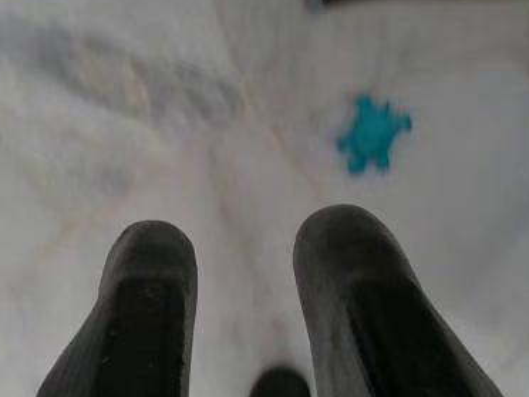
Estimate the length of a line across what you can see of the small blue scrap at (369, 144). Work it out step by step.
Real size ≈ 9.2 cm
Edges: (358, 173), (388, 101)
Apparent size = √((388 − 358)² + (173 − 101)²) = 78 px
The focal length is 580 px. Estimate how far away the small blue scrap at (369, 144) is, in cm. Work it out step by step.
Distance = focal length × real size / apparent size = 580 × 9.2 / 78 = 68.4 cm
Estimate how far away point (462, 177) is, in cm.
66.3
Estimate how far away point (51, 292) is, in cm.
64.9
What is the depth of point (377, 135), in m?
0.648
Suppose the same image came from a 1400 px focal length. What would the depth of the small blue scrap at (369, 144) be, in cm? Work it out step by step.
Distance = focal length × real size / apparent size = 1400 × 9.2 / 78 = 165.1 cm
